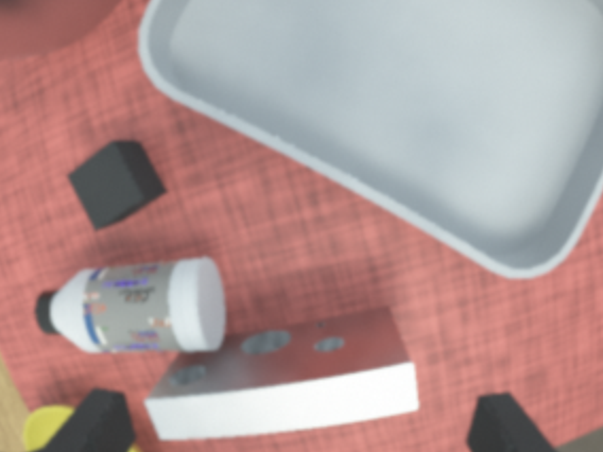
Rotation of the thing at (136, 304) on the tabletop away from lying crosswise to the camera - 7°
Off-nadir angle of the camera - 10°
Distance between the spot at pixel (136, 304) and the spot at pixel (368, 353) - 12 centimetres
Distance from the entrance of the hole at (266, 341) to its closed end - 1 centimetre
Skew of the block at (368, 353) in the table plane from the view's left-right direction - 12°
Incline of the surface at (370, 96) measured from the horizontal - 0°
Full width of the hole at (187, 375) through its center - 2 centimetres
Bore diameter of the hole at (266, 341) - 3 centimetres
